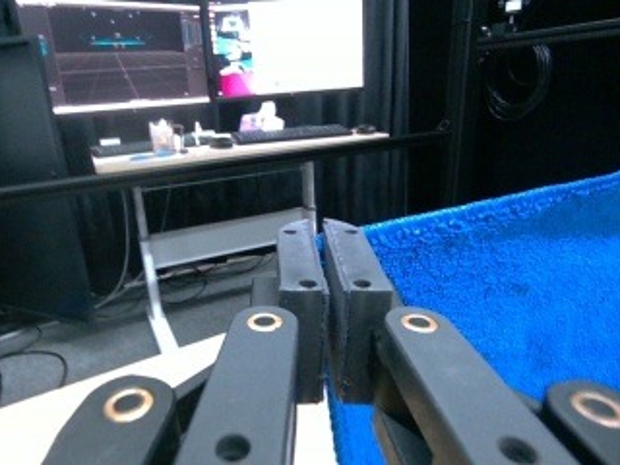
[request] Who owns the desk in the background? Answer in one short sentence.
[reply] I can't tell from the photo who owns the desk.
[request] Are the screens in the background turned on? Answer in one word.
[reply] Yes
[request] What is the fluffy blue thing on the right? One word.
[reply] Towel
[request] Of pixel (557, 142) and pixel (328, 30), which has the smaller depth?
[reply] pixel (557, 142)
[request] Give the depth of the keyboard near (291, 132) relative to the camera.
[reply] 1.54 metres
